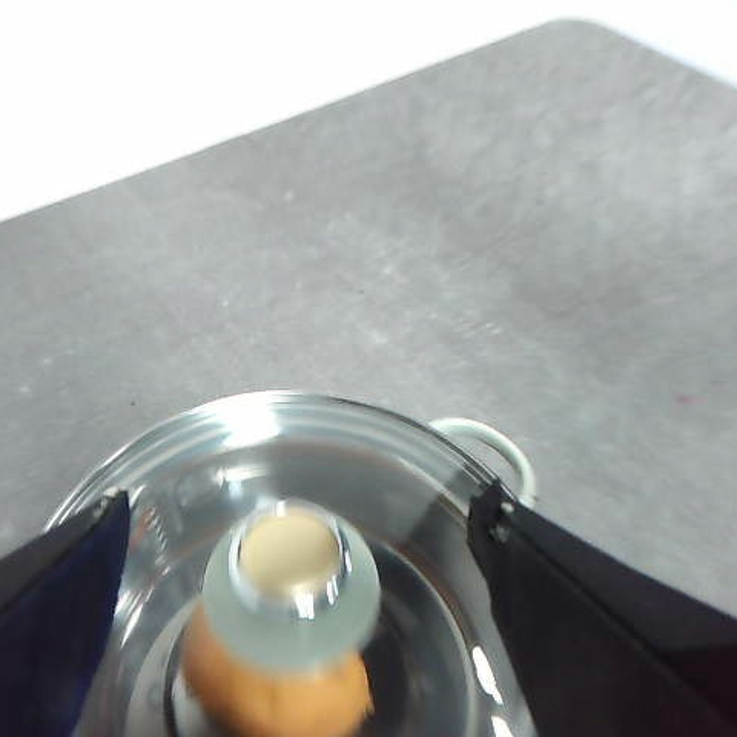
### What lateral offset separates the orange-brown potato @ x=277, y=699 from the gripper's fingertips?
Looks like 0.011 m to the left.

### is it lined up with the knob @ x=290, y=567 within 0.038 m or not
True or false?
false

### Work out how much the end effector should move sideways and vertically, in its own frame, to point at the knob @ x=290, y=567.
Move the gripper 0.004 m to the left and 0.086 m down.

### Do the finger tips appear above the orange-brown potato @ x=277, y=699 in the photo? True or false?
True.

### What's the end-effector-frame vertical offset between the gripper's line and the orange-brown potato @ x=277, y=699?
Moving 0.178 m down aligns it.

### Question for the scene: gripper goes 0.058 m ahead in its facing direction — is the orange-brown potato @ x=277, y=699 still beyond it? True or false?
true

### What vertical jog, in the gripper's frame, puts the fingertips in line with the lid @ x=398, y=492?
For the arm to point straight at the lid @ x=398, y=492, its up/down shift in the tool frame is 0.122 m down.

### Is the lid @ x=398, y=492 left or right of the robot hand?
Right, judging by the image.

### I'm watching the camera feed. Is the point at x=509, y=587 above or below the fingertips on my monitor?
In the photo, the point at x=509, y=587 is below the fingertips.

